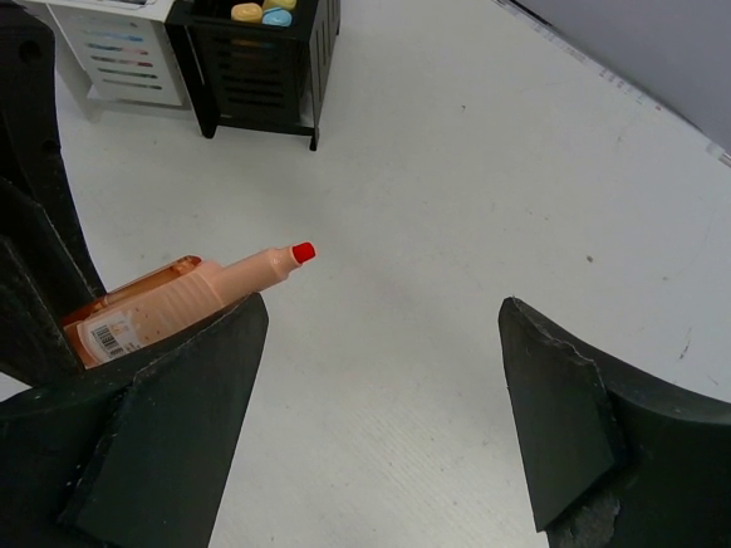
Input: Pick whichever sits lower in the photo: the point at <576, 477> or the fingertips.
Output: the point at <576, 477>
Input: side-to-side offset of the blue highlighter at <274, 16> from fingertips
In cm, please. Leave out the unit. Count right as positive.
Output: -9.3
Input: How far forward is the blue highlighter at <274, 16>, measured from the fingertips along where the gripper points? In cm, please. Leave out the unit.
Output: 29.2
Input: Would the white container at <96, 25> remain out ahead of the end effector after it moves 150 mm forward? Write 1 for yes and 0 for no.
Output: 1
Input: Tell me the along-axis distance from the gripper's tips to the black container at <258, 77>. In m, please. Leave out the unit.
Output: 0.294
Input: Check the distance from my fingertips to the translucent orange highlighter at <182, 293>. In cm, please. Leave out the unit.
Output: 5.9
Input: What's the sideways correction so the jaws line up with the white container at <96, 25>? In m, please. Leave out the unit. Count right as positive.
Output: -0.233
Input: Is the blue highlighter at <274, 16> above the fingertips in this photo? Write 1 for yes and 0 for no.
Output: 1
